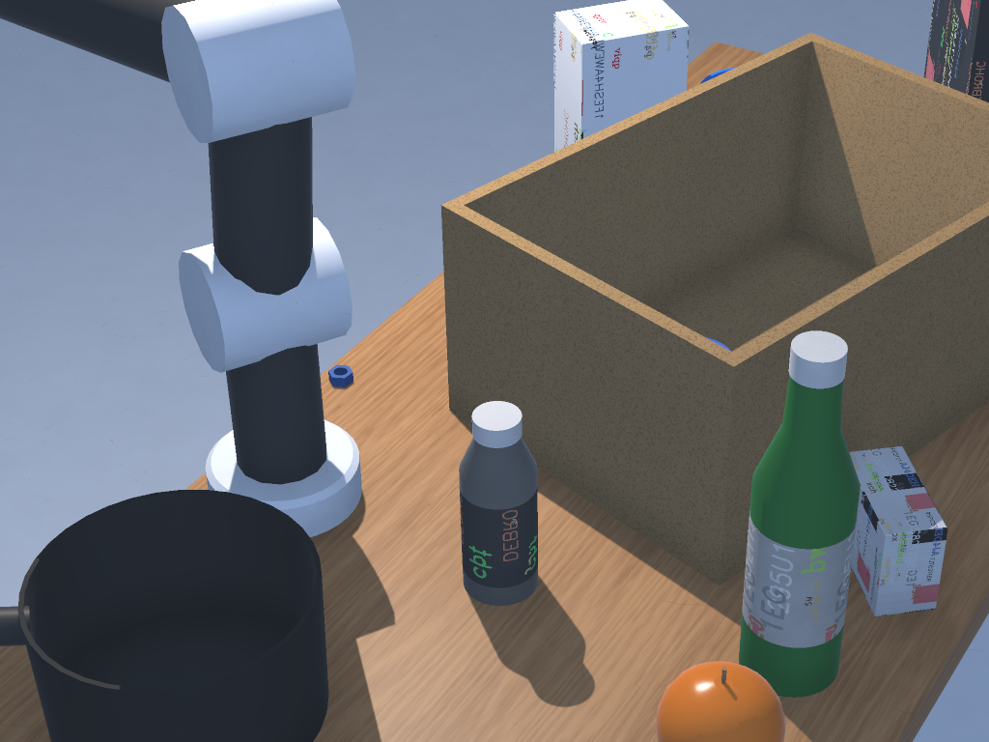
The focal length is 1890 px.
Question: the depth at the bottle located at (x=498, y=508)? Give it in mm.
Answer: 1140 mm

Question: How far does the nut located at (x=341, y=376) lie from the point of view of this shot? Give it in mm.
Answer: 1378 mm

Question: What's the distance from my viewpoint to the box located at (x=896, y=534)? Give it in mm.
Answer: 1133 mm

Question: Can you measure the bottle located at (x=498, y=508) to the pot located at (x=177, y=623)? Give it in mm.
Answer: 215 mm

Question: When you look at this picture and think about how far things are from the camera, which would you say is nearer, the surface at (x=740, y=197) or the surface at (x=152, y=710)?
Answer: the surface at (x=152, y=710)

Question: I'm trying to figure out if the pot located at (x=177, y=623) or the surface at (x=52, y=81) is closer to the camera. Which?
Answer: the pot located at (x=177, y=623)

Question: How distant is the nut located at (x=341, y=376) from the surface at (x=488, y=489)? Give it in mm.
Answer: 276 mm

